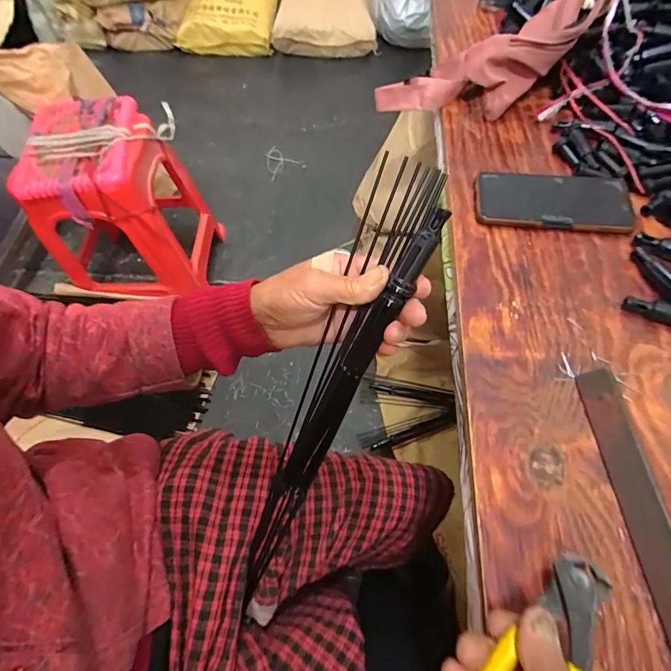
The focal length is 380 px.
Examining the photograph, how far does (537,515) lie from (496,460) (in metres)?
0.046

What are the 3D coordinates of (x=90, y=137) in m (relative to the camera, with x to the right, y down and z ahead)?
(-0.625, -0.506, 0.977)

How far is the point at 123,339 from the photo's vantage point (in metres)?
0.317

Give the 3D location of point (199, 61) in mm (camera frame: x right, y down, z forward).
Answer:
(-813, -1636, 2284)

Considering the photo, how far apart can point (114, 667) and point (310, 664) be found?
0.210 meters

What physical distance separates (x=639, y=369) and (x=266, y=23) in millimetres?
2671

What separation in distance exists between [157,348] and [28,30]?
139.5cm

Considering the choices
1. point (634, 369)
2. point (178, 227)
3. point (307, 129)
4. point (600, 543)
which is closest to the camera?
point (600, 543)

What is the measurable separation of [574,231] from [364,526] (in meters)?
0.427

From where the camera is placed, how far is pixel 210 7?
2212 mm

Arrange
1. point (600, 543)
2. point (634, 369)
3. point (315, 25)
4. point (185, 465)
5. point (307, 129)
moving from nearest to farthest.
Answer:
point (600, 543), point (634, 369), point (185, 465), point (307, 129), point (315, 25)

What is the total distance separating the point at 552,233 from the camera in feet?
1.371

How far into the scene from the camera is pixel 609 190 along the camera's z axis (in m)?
0.431

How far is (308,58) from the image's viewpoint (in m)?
2.208

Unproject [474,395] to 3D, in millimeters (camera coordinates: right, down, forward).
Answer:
(123, 53, 338)

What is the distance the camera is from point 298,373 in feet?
3.859

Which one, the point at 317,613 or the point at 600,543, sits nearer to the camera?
the point at 600,543

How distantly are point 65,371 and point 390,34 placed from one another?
2.658m

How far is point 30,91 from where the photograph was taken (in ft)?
3.344

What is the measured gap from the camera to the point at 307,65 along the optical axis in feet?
7.210

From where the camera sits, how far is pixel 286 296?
0.940 ft

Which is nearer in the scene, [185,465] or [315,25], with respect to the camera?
[185,465]

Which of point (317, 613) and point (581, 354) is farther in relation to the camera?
point (317, 613)
